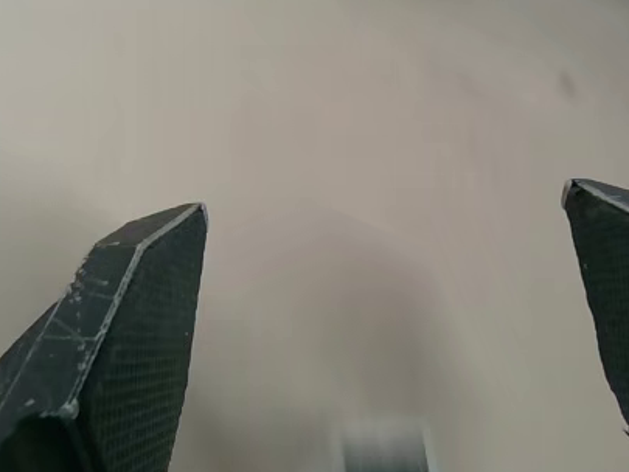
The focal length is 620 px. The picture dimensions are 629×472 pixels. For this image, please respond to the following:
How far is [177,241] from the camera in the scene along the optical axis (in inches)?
3.43

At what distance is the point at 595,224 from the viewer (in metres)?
0.09

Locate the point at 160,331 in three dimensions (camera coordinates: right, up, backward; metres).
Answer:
(-0.019, -0.012, -0.079)

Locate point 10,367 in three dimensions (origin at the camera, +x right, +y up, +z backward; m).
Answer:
(-0.031, -0.013, -0.063)

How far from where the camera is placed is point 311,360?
4.84 inches

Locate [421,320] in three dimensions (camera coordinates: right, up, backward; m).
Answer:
(0.023, -0.018, -0.136)

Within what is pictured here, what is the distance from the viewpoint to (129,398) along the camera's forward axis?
0.07m

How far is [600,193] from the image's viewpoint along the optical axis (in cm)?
8.8

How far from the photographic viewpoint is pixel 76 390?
60 mm

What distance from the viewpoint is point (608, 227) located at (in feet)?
0.28

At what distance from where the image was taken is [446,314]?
0.14 metres

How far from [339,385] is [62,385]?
0.07m

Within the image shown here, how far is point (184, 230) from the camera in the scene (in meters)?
0.09
